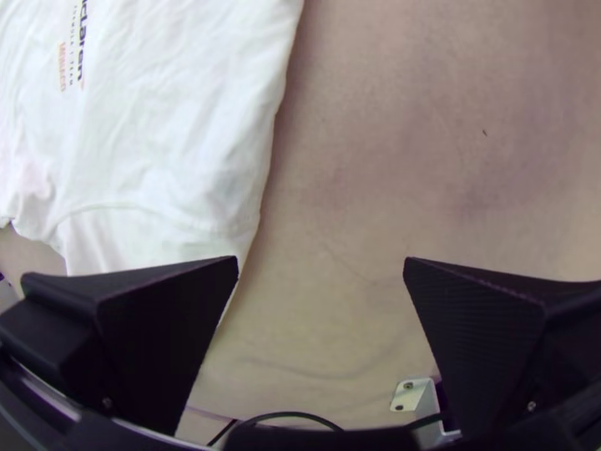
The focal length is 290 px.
<question>From this vantage point, how far off is the shirt near column 156, row 150 in cm?</question>
<answer>Approx. 14.1 centimetres.</answer>
<question>The point at column 101, row 31 is how far from the camera in cm?</question>
<answer>Approx. 11.5 centimetres.</answer>
<question>Estimate the depth separation of the point at column 303, row 393 relative to the point at column 295, row 321. [cm]</question>
<answer>Approx. 3.8 centimetres.</answer>
<question>Depth check: which is nearer the camera, the point at column 252, row 160 or the point at column 159, row 252?</question>
<answer>The point at column 252, row 160.</answer>
<question>Please report the distance between the lens and the point at column 487, row 116. [cm]</question>
<answer>Approx. 10.7 centimetres.</answer>
